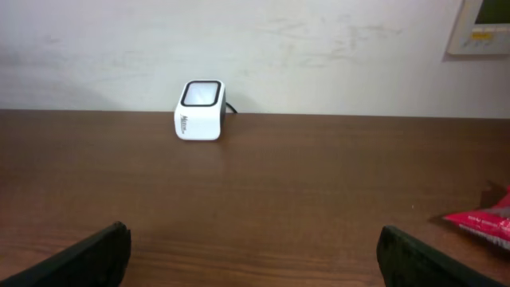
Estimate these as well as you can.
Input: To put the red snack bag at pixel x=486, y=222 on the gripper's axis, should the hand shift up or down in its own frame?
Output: down
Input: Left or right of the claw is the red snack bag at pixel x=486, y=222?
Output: right
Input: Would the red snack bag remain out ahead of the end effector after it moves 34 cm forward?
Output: no
